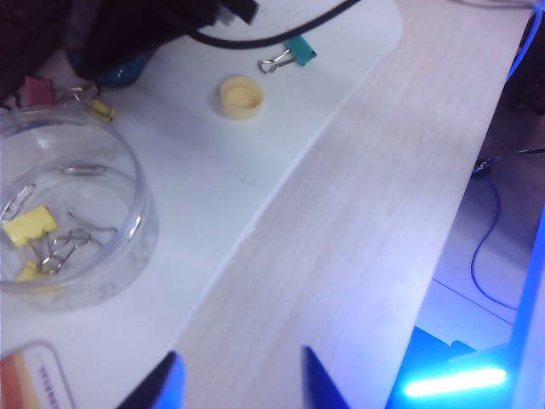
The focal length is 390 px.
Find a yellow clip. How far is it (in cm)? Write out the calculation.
Position in the image: (27, 227)
Endpoints: (24, 214), (36, 239)
Size in the image = √((36 − 24)² + (239 − 214)²) = 28 px
Physical size ≈ 1.8 cm
Depth = focal length × physical size ÷ size in the image = 390 × 1.8 ÷ 28 = 25.1 cm
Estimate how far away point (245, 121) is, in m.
0.304
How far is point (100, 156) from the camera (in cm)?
26.7
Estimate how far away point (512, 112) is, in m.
1.597
